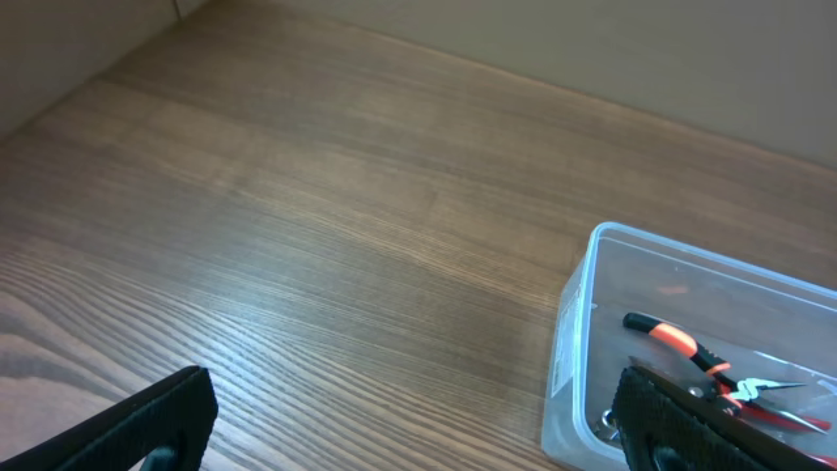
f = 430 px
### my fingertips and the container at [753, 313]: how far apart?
414 millimeters

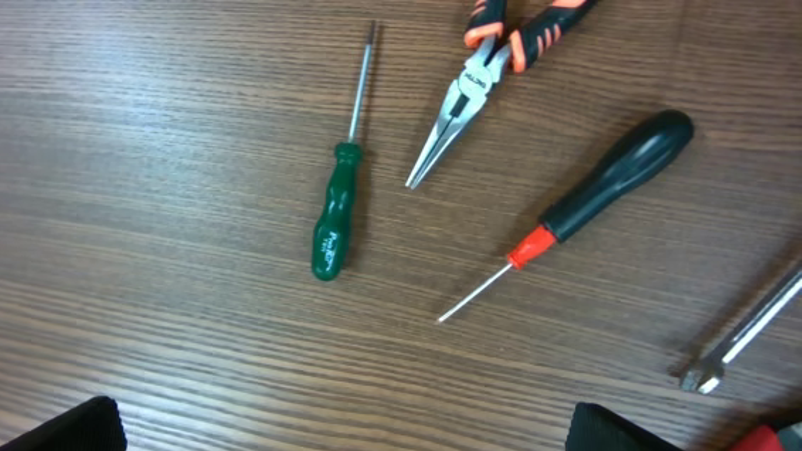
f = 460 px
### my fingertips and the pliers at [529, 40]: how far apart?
200 millimeters

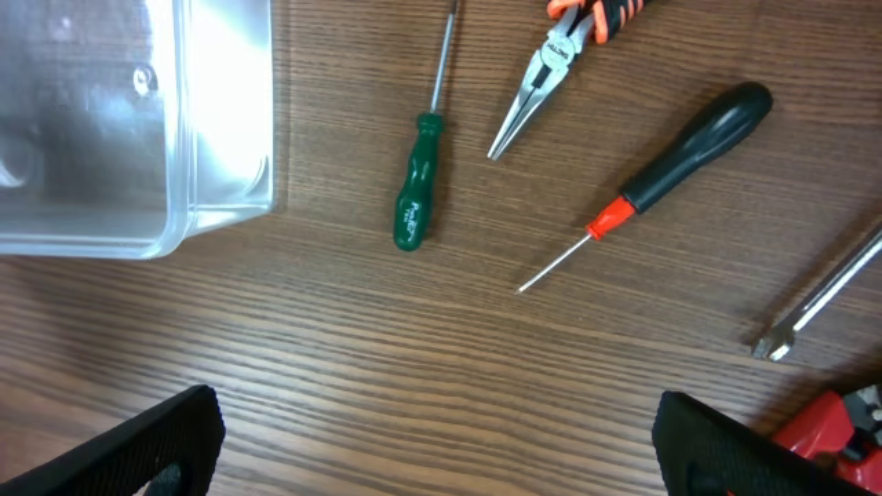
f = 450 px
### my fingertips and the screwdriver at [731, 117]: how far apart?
193 millimeters

